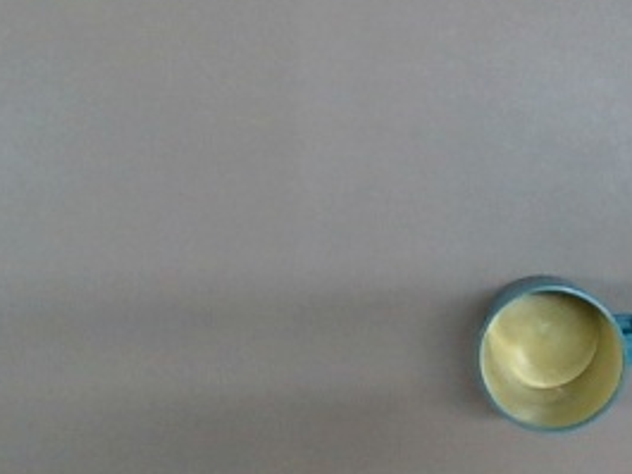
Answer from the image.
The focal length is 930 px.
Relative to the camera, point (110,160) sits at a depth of 63.4 cm.
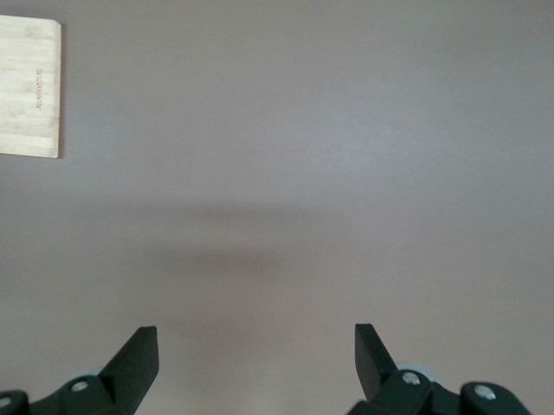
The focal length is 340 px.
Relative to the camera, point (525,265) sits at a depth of 58.8 cm.
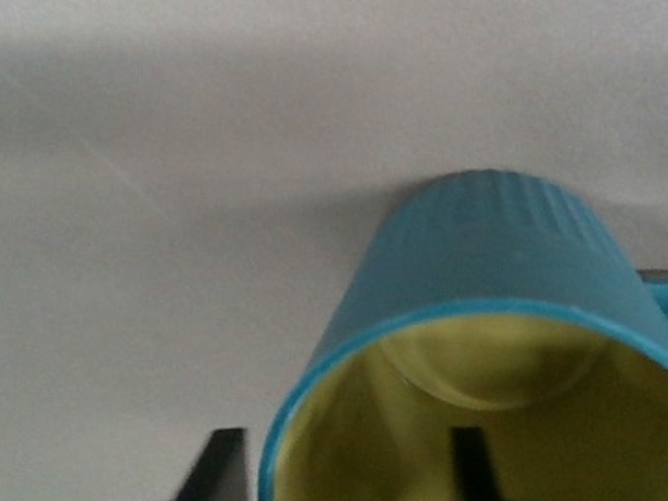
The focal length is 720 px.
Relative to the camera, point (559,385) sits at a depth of 20.5 cm.
